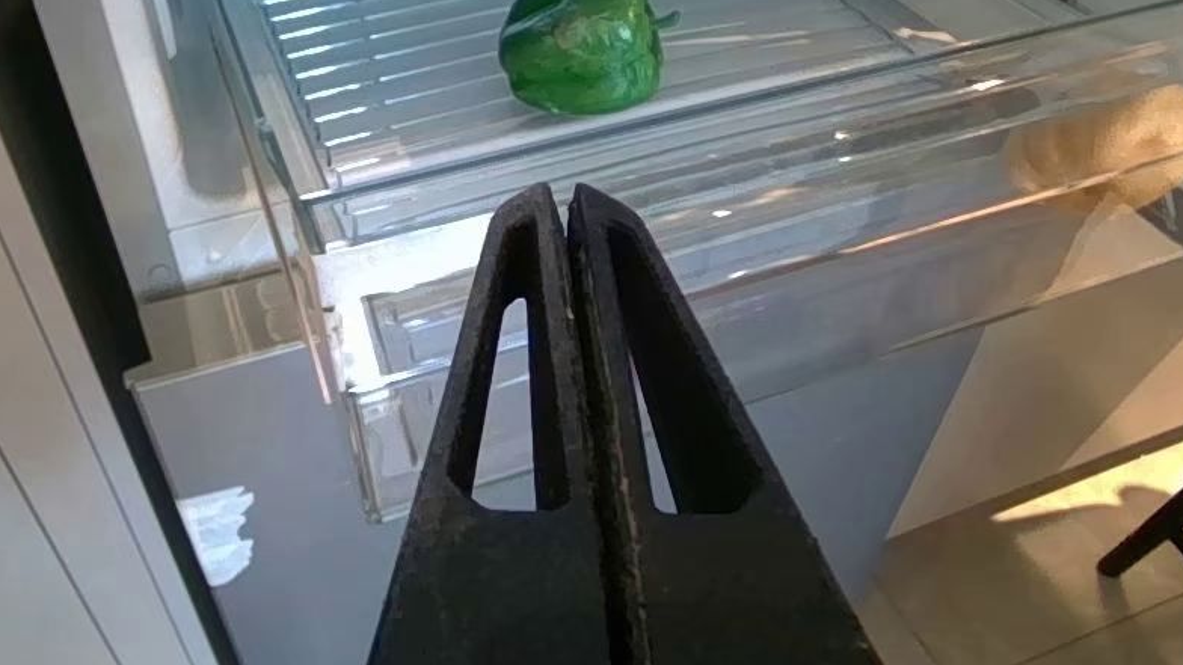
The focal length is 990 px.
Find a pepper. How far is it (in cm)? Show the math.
Pixel: (581, 58)
Endpoints: (509, 11), (661, 55)
Span in pixels = sqrt((661 - 509)^2 + (55 - 11)^2) = 158 px
Real span: about 8.3 cm
Depth = focal length * real span / span in pixels = 990 * 8.3 / 158 = 52.0 cm
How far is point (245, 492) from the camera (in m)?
0.569
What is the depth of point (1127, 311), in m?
1.020
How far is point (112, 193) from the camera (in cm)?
49.9
